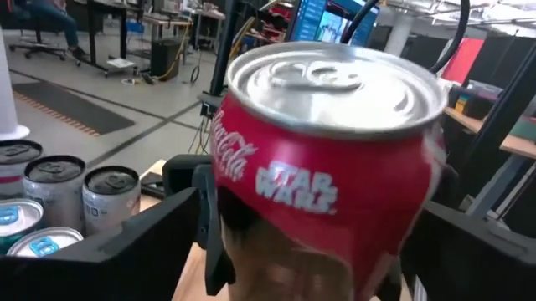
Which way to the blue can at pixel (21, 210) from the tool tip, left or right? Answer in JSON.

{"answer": "left"}

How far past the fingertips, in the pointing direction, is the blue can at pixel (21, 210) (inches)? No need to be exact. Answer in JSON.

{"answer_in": 5}

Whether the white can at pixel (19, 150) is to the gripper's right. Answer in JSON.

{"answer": false}

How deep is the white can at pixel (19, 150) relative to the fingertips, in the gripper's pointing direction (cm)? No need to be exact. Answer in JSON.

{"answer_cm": 19}

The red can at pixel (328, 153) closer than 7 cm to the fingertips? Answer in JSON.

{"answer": true}

